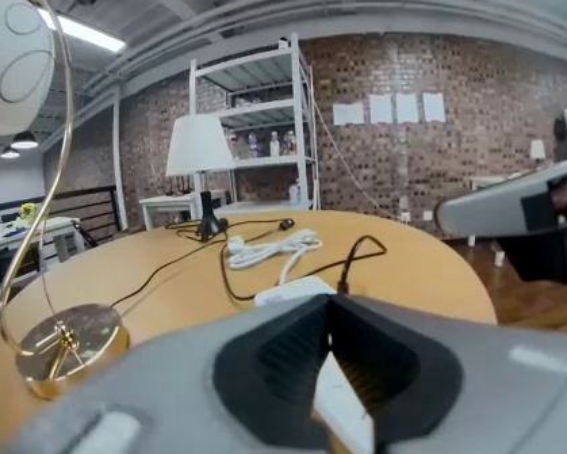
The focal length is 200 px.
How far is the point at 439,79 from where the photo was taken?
1.210 m

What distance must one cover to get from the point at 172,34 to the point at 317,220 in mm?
2530

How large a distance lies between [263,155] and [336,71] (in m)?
1.063

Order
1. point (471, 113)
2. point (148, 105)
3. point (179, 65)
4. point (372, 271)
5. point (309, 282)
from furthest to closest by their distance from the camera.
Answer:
point (148, 105)
point (179, 65)
point (471, 113)
point (372, 271)
point (309, 282)

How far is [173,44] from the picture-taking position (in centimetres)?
156.4

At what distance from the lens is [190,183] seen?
214.8cm

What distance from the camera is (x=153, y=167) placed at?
238.3cm

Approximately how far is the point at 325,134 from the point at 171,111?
6.136 feet

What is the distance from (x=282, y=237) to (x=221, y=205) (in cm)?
171.4

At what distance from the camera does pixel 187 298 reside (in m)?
0.296

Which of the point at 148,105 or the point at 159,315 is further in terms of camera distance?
the point at 148,105

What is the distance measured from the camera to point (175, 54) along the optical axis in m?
1.883

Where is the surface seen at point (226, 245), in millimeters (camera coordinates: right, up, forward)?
(-138, -47, 500)

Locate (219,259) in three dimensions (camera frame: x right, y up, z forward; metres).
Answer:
(-0.133, -0.069, 0.430)

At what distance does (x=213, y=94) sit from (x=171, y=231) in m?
1.906

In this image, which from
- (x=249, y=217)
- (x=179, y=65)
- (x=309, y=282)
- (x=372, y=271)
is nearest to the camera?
(x=309, y=282)

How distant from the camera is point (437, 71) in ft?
3.897

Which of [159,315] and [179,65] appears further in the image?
[179,65]

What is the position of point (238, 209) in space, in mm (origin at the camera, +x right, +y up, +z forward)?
(-368, 140, 1671)

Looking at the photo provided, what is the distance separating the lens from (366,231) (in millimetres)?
505

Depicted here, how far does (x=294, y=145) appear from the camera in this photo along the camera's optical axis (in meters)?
1.405

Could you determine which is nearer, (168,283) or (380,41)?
(168,283)

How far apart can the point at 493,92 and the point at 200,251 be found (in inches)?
102.57
